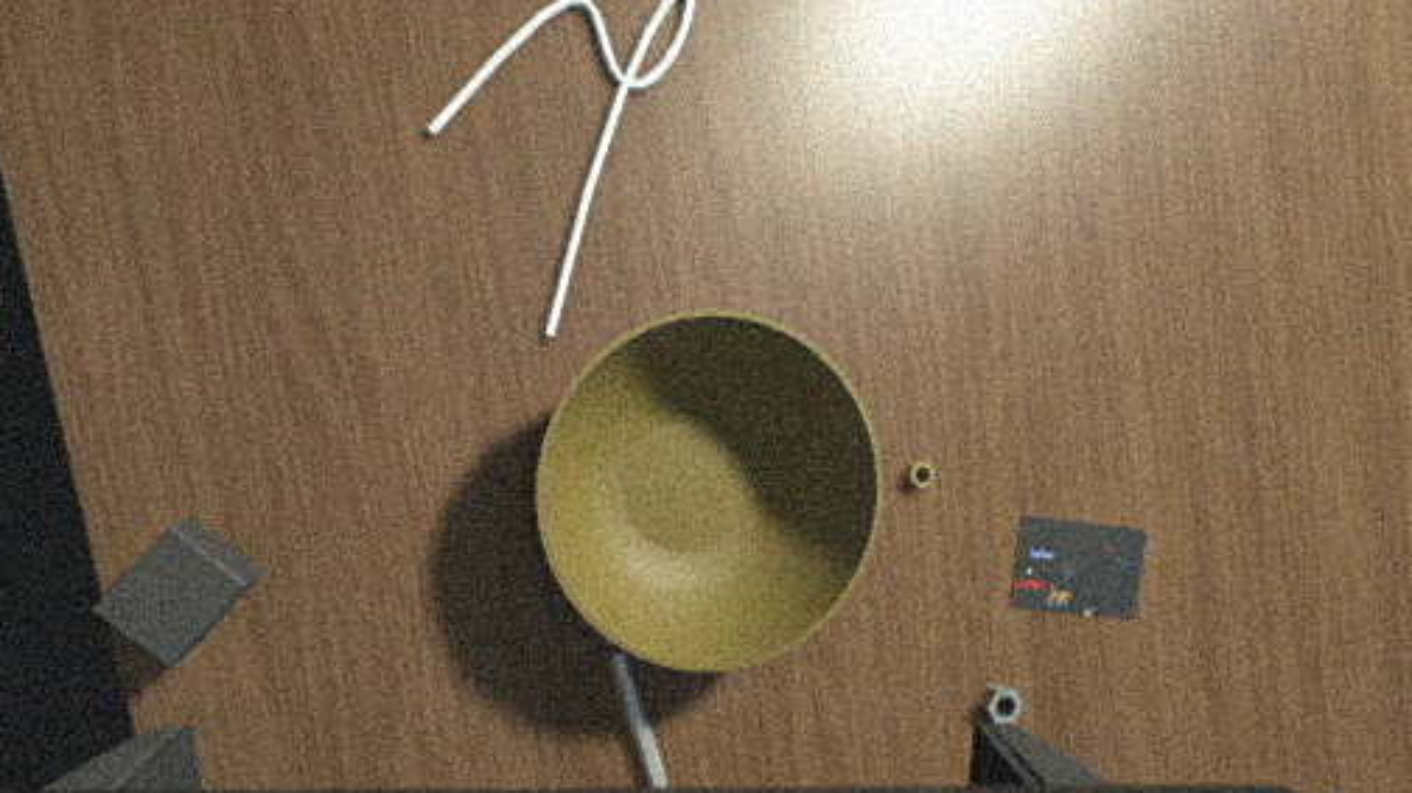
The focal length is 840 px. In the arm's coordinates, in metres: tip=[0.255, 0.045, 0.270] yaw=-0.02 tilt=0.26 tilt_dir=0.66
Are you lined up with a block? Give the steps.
Block: at (177, 592)
Where the gripper would land: (477, 517)
Error right in the picture ≈ -0.127 m
Error up in the picture ≈ -0.026 m
Picture right, in the arm's axes = (cos(yaw), sin(yaw)) = (cos(-0.02), sin(-0.02)) = (1.000, -0.020)
Picture up, in the arm's axes = (-sin(yaw), cos(yaw)) = (0.020, 1.000)
Move = error right × picture right + error up × picture up = -0.127 × (1.000, -0.020) + (-0.026) × (0.020, 1.000) = (-0.128, -0.023) m
Goal = tip + move = (0.255, 0.045) + (-0.128, -0.023) = (0.127, 0.022) m
Length of the move = √((-0.128)² + (-0.023)²) = 0.130 m
Lined up (within 0.02 m)? 0.130 ≥ 0.02, so no
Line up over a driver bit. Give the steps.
Driver bit: at (637, 718)
Where the gripper would land: (477, 517)
Error right in the picture ≈ 0.079 m
Error up in the picture ≈ -0.104 m
Picture right, in the arm's axes = (cos(yaw), sin(yaw)) = (cos(-0.02), sin(-0.02)) = (1.000, -0.020)
Picture up, in the arm's axes = (-sin(yaw), cos(yaw)) = (0.020, 1.000)
Move = error right × picture right + error up × picture up = 0.079 × (1.000, -0.020) + (-0.104) × (0.020, 1.000) = (0.077, -0.106) m
Goal = tip + move = (0.255, 0.045) + (0.077, -0.106) = (0.332, -0.061) m
Length of the move = √(0.077² + (-0.106)²) = 0.131 m
Lined up before moving (within 0.02 m)? 0.131 ≥ 0.02, so no
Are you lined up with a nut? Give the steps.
Nut: at (925, 477)
Where the gripper would land: (477, 517)
Error right in the picture ≈ 0.244 m
Error up in the picture ≈ 0.017 m
Picture right, in the arm's axes = (cos(yaw), sin(yaw)) = (cos(-0.02), sin(-0.02)) = (1.000, -0.020)
Picture up, in the arm's axes = (-sin(yaw), cos(yaw)) = (0.020, 1.000)
Move = error right × picture right + error up × picture up = 0.244 × (1.000, -0.020) + 0.017 × (0.020, 1.000) = (0.244, 0.012) m
Goal = tip + move = (0.255, 0.045) + (0.244, 0.012) = (0.499, 0.057) m
Length of the move = √(0.244² + 0.012²) = 0.244 m
Lined up (within 0.02 m)? 0.244 ≥ 0.02, so no
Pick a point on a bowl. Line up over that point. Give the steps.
Bowl: at (710, 488)
Where the gripper would land: (477, 517)
Error right in the picture ≈ 0.119 m
Error up in the picture ≈ 0.013 m
Picture right, in the arm's axes = (cos(yaw), sin(yaw)) = (cos(-0.02), sin(-0.02)) = (1.000, -0.020)
Picture up, in the arm's axes = (-sin(yaw), cos(yaw)) = (0.020, 1.000)
Move = error right × picture right + error up × picture up = 0.119 × (1.000, -0.020) + 0.013 × (0.020, 1.000) = (0.119, 0.011) m
Goal = tip + move = (0.255, 0.045) + (0.119, 0.011) = (0.374, 0.056) m
Length of the move = √(0.119² + 0.011²) = 0.120 m
Lined up before moving (within 0.02 m)? 0.120 ≥ 0.02, so no
